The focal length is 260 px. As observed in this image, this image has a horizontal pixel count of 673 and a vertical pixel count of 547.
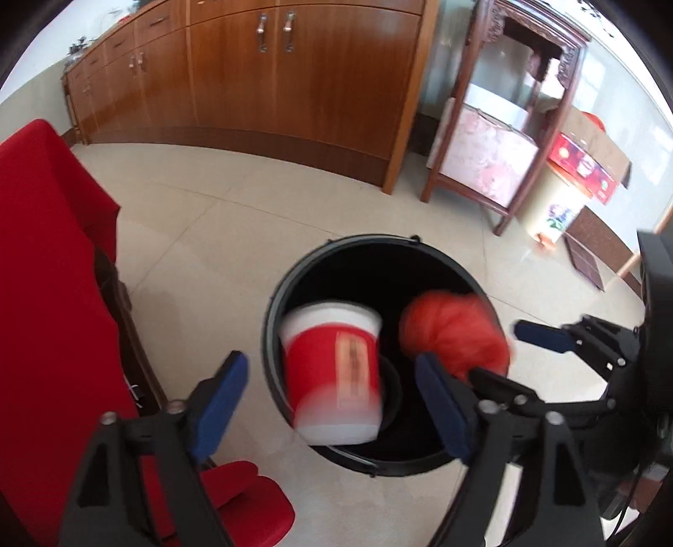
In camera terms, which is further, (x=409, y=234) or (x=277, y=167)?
(x=277, y=167)

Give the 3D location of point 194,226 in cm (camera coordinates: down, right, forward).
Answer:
(-16.4, -36.2, 61.2)

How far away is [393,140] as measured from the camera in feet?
2.029

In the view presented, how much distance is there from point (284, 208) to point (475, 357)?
62.6 centimetres

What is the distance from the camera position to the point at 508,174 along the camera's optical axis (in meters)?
0.565

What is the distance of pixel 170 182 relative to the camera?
0.729 m

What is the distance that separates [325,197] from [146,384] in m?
0.640

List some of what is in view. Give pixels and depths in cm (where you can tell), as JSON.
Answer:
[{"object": "wooden cabinet", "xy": [294, 84], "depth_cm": 56.9}, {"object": "bag", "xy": [454, 332]}, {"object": "red cloth", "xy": [50, 260]}, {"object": "red box", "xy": [582, 166]}, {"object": "black round bin", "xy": [273, 303], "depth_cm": 22.6}, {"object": "wooden stand", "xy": [496, 139], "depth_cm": 51.1}]

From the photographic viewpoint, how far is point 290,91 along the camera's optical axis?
590 mm

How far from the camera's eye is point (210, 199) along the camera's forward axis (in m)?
0.676

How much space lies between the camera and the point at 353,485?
324 mm

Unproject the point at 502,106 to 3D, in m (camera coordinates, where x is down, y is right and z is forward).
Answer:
(-0.574, 0.551, 0.520)

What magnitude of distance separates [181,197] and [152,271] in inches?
11.51

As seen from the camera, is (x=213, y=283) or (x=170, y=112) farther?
(x=170, y=112)

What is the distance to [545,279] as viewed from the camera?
2.079 feet

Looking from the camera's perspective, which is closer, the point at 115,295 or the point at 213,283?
the point at 115,295

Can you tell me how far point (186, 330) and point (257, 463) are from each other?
0.938 ft

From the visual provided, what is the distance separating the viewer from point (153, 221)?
0.616 meters
